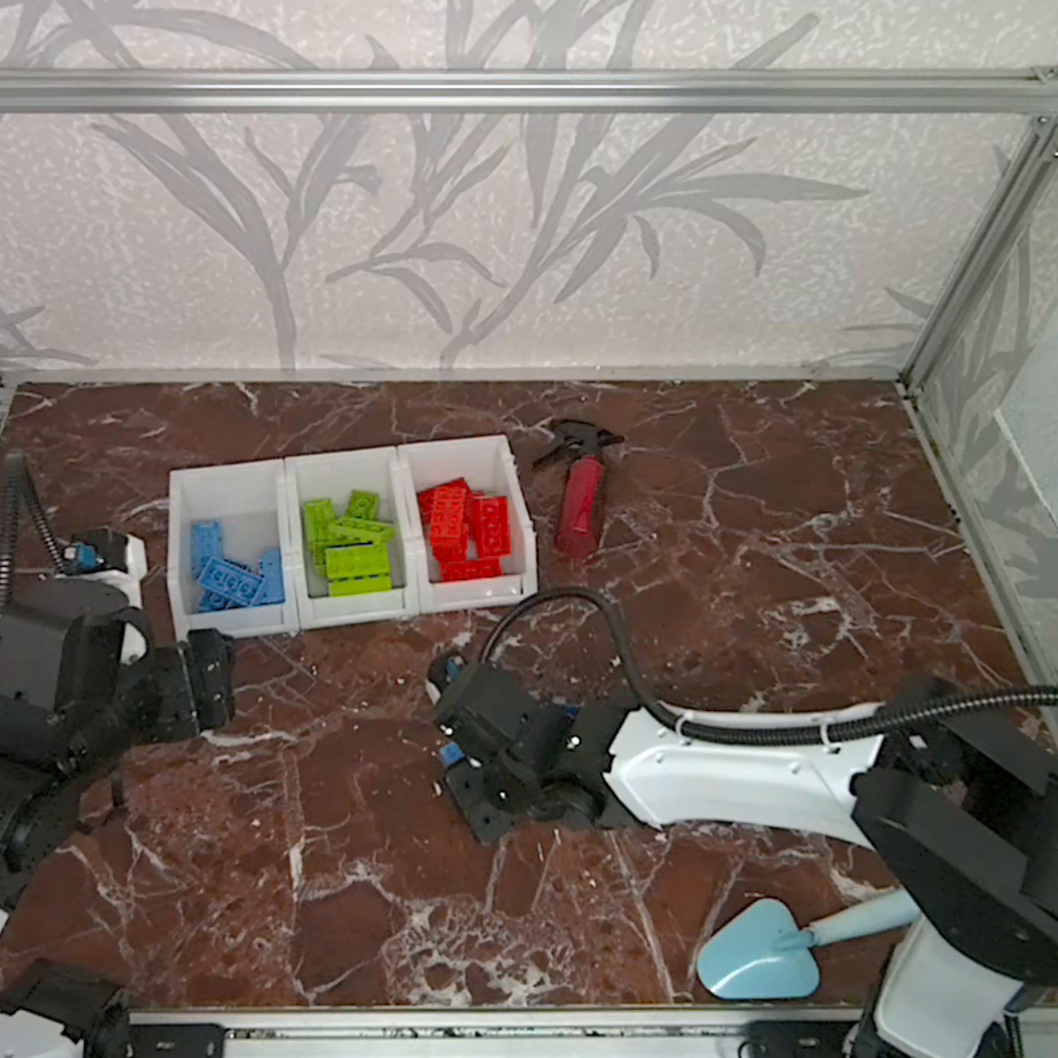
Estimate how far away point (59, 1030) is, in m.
0.636
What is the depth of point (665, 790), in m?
0.595
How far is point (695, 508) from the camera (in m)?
1.103
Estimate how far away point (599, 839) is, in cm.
87.0
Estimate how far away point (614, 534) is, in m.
1.085
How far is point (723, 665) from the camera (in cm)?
98.3
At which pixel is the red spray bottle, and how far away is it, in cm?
(583, 484), 107.7 cm
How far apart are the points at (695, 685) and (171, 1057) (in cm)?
56.7
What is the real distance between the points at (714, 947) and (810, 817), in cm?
35.3
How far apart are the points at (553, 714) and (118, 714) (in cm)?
30.5
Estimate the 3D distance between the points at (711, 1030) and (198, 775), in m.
0.483
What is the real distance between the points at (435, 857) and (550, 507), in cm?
40.6
